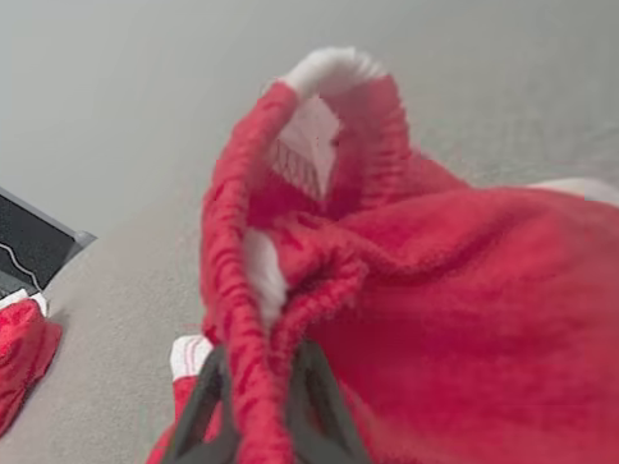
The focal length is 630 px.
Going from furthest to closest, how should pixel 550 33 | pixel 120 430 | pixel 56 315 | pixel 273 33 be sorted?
pixel 273 33 > pixel 56 315 > pixel 120 430 > pixel 550 33

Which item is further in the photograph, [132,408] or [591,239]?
[132,408]

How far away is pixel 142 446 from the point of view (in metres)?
0.295

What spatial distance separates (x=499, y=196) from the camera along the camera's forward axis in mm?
134

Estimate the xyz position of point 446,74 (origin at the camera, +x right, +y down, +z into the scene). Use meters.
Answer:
(0.062, -0.071, 0.302)

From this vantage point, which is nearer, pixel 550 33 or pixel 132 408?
pixel 550 33

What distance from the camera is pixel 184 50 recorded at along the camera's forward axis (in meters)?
0.753

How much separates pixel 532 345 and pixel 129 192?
938 mm

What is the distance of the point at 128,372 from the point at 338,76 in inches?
11.18

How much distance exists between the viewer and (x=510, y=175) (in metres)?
0.229

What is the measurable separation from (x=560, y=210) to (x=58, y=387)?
0.387 m

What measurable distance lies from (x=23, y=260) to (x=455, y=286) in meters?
1.874

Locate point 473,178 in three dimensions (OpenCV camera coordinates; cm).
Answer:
(6.0, -1.9, 24.2)

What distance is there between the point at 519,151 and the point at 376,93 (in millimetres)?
126

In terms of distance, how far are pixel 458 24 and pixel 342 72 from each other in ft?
0.778

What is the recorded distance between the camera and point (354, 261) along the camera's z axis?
11.8 centimetres

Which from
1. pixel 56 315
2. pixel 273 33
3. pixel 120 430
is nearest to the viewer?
pixel 120 430

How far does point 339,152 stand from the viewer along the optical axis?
5.28 inches

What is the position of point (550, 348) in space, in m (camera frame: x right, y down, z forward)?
(0.048, 0.024, 0.129)

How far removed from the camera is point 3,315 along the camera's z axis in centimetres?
48.2

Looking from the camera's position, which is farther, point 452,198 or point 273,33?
point 273,33

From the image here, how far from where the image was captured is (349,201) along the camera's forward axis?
13.8cm

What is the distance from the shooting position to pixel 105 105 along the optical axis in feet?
2.806
